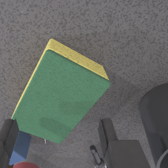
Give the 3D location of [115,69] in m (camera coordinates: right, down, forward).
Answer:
(0.035, -0.017, 0.175)

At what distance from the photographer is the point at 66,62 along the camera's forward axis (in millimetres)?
124

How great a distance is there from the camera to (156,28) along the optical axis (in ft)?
0.508

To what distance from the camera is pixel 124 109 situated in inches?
8.27

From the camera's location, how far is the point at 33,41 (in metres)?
0.147

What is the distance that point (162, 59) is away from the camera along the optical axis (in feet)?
0.572

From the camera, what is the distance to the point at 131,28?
0.499 ft

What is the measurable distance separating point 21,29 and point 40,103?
7.5 centimetres

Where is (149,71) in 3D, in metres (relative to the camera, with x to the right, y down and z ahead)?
(0.074, -0.015, 0.181)

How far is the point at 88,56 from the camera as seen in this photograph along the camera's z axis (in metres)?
0.163

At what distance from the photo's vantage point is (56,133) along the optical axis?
0.170 meters

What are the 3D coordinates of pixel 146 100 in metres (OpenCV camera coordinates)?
(0.074, 0.020, 0.189)

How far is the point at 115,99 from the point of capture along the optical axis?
20.0 cm
